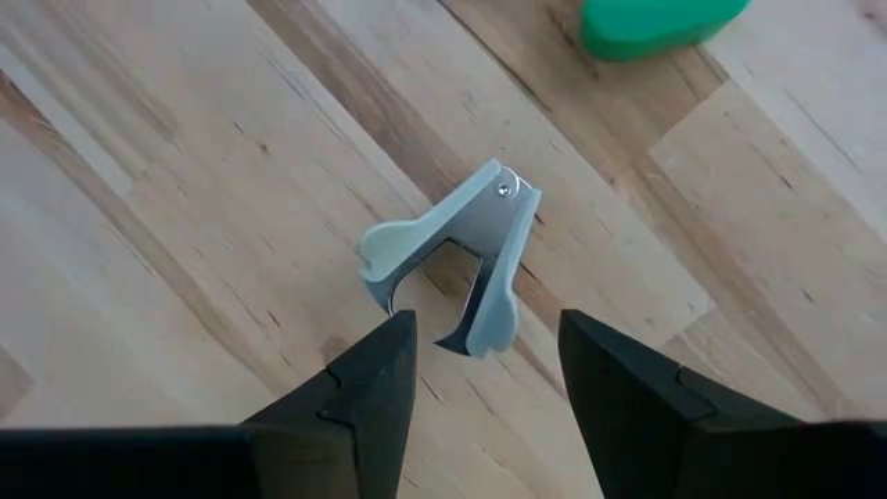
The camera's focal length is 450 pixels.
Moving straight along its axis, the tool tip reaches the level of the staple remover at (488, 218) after 2.8 centimeters.
